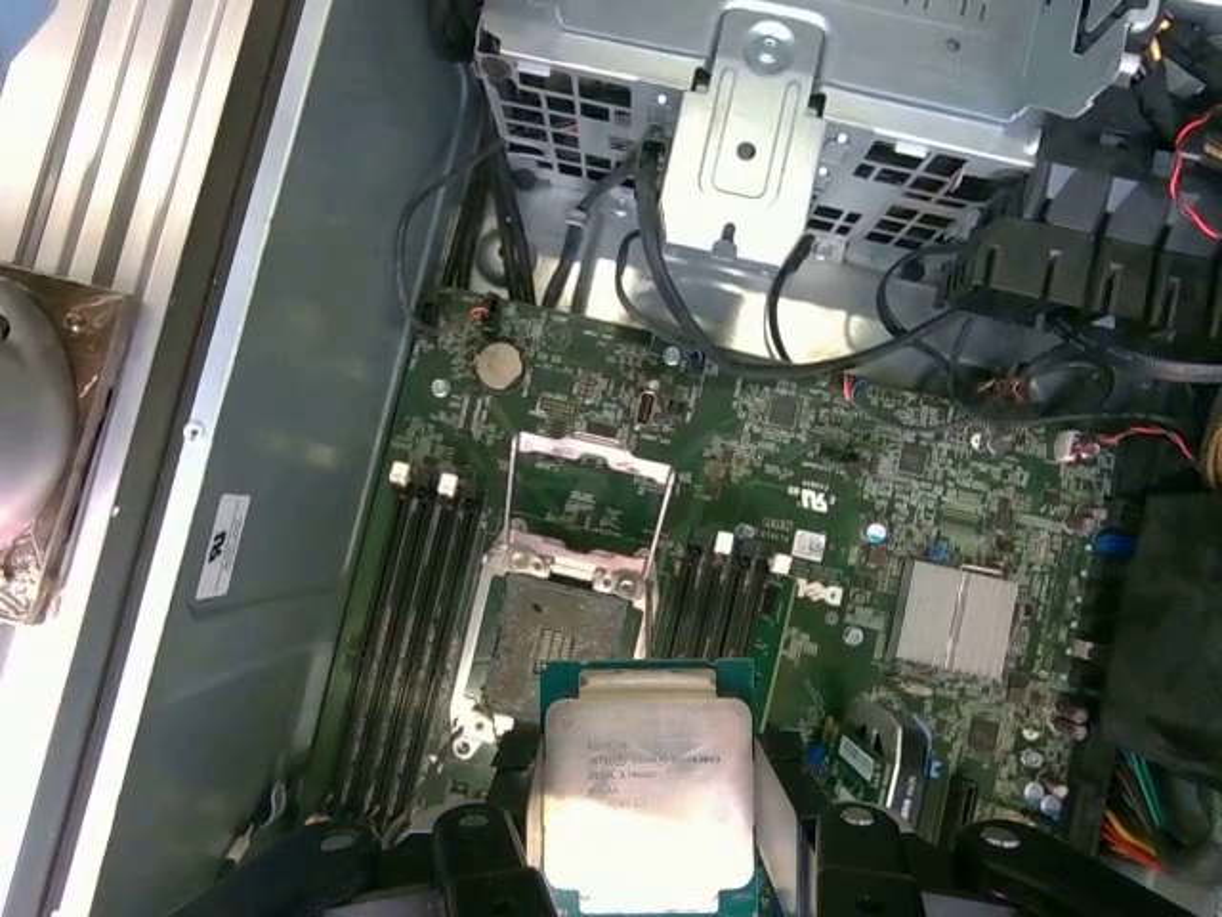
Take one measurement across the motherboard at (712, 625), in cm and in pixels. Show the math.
Actual span ≈ 30.5 cm
Edges: (361, 545), (1070, 707)
Apparent span = √((1070 - 361)² + (707 - 545)²) = 727 px
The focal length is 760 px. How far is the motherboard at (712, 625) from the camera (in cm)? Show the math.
Depth = focal length · actual span / apparent span = 760 · 30.5 / 727 = 31.9 cm
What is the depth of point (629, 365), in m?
0.327
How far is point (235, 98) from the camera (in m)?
0.182
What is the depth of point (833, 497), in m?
0.320
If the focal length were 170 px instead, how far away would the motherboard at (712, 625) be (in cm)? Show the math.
Depth = focal length · actual span / apparent span = 170 · 30.5 / 727 = 7.1 cm
